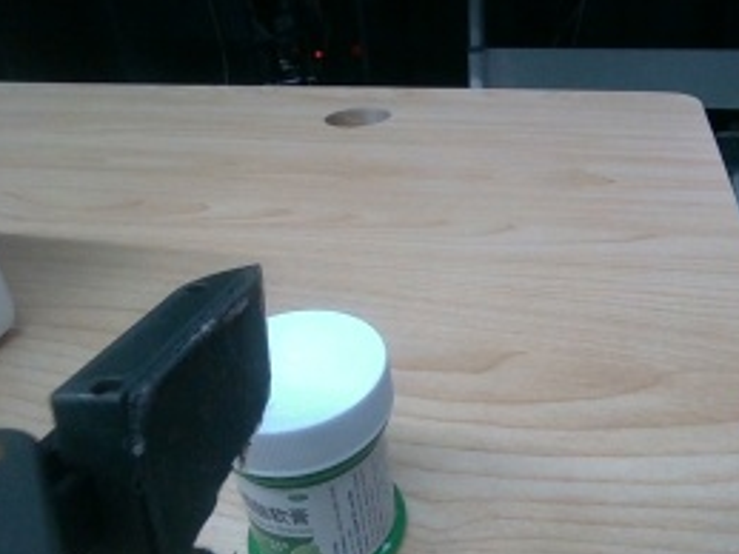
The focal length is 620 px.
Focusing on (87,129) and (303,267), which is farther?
(87,129)

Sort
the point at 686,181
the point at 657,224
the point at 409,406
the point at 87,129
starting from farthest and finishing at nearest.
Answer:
the point at 87,129, the point at 686,181, the point at 657,224, the point at 409,406

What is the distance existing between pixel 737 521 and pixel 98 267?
27.4 centimetres

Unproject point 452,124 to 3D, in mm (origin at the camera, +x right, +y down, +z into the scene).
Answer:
(59, -108, 435)

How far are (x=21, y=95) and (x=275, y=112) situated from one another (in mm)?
274

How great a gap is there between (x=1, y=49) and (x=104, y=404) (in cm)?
243.7

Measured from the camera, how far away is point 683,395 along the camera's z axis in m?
0.183

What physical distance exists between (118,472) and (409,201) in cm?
27.5

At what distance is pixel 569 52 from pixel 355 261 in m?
1.461

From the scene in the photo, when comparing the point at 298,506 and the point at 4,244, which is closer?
the point at 298,506

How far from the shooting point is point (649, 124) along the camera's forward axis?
398 millimetres

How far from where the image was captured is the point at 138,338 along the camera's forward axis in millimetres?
77

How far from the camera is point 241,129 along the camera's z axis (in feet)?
1.533

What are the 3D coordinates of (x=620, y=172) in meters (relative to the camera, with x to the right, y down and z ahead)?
(0.142, -0.059, 0.335)

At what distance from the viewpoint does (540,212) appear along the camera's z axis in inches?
11.85

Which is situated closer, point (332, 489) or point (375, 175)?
point (332, 489)

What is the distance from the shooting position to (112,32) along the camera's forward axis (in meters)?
2.038

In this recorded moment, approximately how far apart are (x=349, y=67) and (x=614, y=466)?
203.4cm

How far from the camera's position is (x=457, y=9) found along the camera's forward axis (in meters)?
1.900

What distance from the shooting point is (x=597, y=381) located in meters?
0.194

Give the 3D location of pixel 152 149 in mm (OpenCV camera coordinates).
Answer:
(-146, -87, 445)

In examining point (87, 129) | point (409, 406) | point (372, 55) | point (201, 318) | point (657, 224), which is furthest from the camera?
point (372, 55)

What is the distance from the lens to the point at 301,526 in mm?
135
